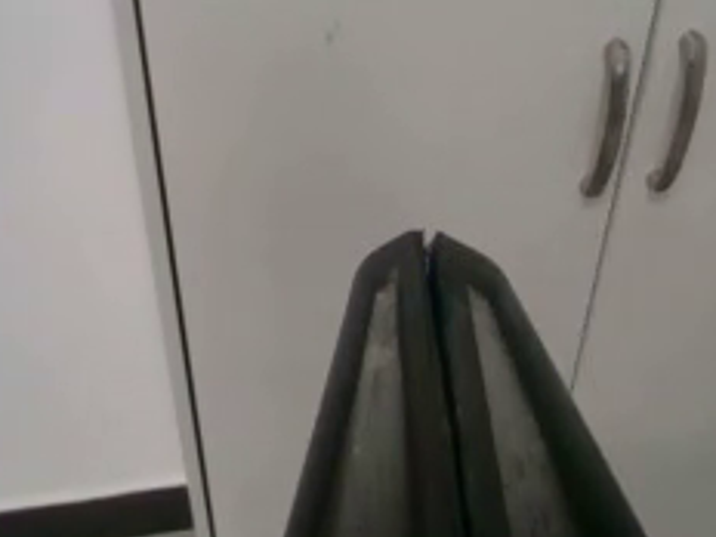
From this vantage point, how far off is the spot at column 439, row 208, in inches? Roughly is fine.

approx. 22 in

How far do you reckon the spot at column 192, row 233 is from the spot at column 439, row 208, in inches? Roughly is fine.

approx. 5 in

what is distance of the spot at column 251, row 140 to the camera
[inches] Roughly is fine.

approx. 20 in

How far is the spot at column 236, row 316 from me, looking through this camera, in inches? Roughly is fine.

approx. 23 in

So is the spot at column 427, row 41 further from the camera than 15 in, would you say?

yes

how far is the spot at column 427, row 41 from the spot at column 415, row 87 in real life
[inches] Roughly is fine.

approx. 1 in

